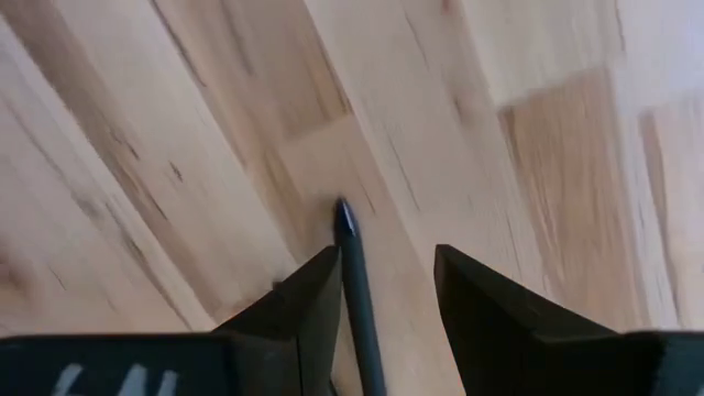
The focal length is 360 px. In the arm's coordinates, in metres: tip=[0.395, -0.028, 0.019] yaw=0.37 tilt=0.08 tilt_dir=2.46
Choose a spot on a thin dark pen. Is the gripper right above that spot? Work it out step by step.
Thin dark pen: pixel (354, 279)
Going straight down, the gripper lands at: (387, 227)
Offset right in the image ≈ -0.012 m
Offset up in the image ≈ -0.020 m
Image right, in the arm's axes = (cos(yaw), sin(yaw)) = (cos(0.37), sin(0.37)) = (0.932, 0.362)
Image up, in the arm's axes = (-sin(yaw), cos(yaw)) = (-0.362, 0.932)
Move = offset right × image right + offset up × image up = -0.012 × (0.932, 0.362) + (-0.020) × (-0.362, 0.932) = (-0.004, -0.023) m
New position = tip + move = (0.395, -0.028) + (-0.004, -0.023) = (0.391, -0.051) m
Distance to move = √((-0.004)² + (-0.023)²) = 0.023 m
Lined up (within 0.02 m)? 0.023 ≥ 0.02, so no
